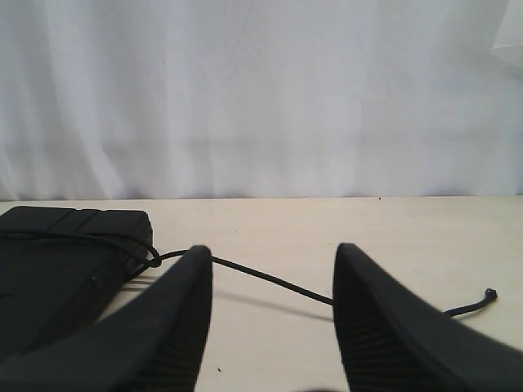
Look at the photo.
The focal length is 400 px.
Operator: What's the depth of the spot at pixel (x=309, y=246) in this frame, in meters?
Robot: about 0.587 meters
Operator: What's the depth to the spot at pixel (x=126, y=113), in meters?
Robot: about 0.708 meters
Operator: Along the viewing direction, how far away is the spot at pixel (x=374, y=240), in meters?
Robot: about 0.594 meters
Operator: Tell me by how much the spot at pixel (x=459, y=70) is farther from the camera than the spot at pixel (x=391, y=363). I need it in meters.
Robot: about 0.550 meters
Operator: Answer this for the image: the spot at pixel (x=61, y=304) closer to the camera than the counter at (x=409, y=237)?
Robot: yes
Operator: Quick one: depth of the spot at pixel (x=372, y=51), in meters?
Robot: about 0.621 meters
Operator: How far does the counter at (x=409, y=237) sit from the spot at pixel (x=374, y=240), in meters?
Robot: about 0.052 meters
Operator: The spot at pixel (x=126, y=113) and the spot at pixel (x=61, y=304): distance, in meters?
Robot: about 0.408 meters
